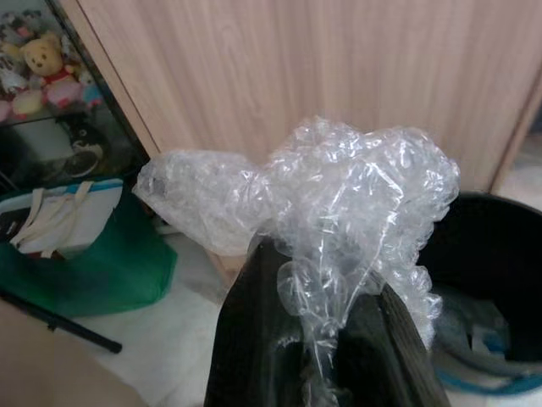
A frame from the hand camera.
Looking at this photo, is the spot at [247, 21] or the spot at [99, 155] farther from where the picture was taken?
spot at [99, 155]

which of the spot at [472, 25] and the spot at [146, 320] does the camera see from farther away
spot at [146, 320]

Could you estimate how far the spot at [246, 86] is from the camera, in centimetres? Leave out the unit.
47.2

In this picture, how far from the camera is the spot at [225, 103], in centimetres? Leave out the unit.
48.9

